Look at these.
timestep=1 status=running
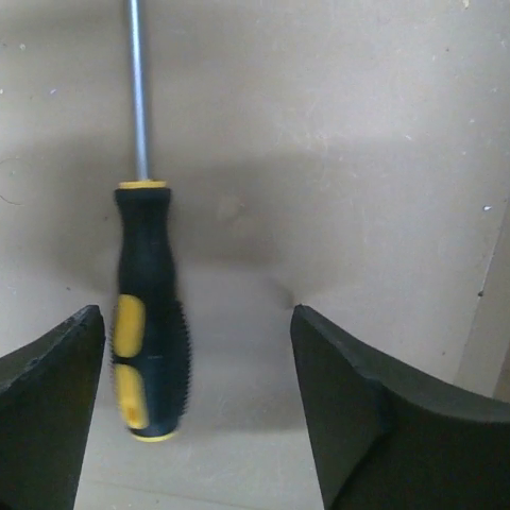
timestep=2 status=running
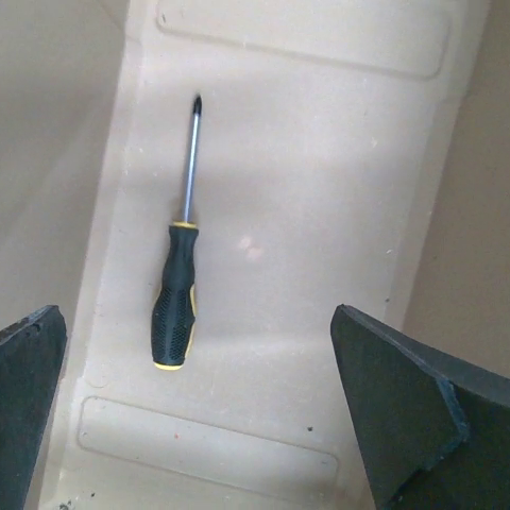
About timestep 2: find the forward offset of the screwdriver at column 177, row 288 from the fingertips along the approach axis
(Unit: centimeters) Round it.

About 8 centimeters.

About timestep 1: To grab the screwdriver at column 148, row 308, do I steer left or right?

Left.

